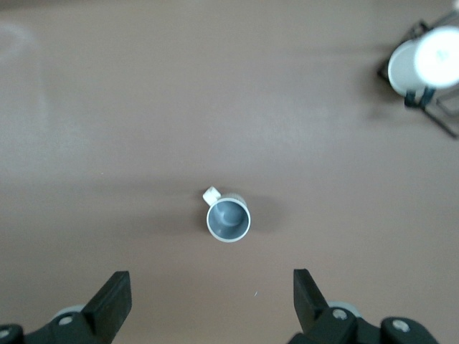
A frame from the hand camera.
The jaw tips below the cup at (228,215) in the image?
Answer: yes
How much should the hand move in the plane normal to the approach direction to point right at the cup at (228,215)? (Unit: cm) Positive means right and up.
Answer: 0.9, -8.2
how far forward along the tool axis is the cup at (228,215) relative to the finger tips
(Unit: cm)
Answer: 43.1
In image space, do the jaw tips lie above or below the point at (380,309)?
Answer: above
